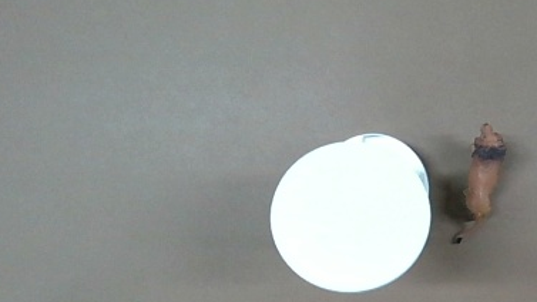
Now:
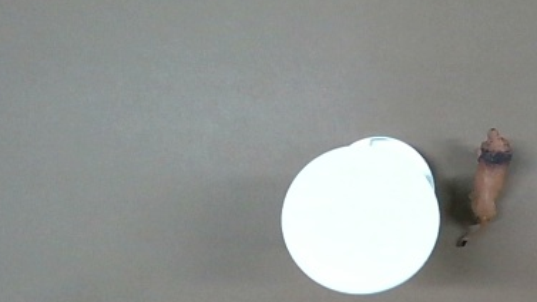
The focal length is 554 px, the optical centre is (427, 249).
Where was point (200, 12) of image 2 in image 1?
[189, 10]
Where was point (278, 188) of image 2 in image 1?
[269, 187]
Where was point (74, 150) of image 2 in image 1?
[66, 151]
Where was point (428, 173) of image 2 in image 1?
[421, 169]
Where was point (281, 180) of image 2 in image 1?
[273, 178]
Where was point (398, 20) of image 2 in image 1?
[389, 16]
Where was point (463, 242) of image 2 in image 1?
[458, 239]
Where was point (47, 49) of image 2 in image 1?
[36, 50]
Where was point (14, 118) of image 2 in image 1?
[5, 121]
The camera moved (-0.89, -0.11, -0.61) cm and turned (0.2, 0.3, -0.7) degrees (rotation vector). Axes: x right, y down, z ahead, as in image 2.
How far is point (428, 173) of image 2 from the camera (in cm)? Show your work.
Match in image 1: (421, 169)
Lens distortion: small
Corrected for the turn = (421, 169) rotated by (-0.2, -0.3, 0.7) degrees = (419, 171)
Disparity in x = 419 - 428 = -9 px, too small to triangulate
Estimated depth ≈ 59.5 cm
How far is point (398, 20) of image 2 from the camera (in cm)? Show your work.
Match in image 1: (389, 16)
Lens distortion: small
Corrected for the turn = (389, 16) rotated by (-0.2, -0.3, 0.7) degrees = (389, 18)
Disparity in x = 389 - 398 = -9 px, too small to triangulate
Estimated depth ≈ 59.8 cm
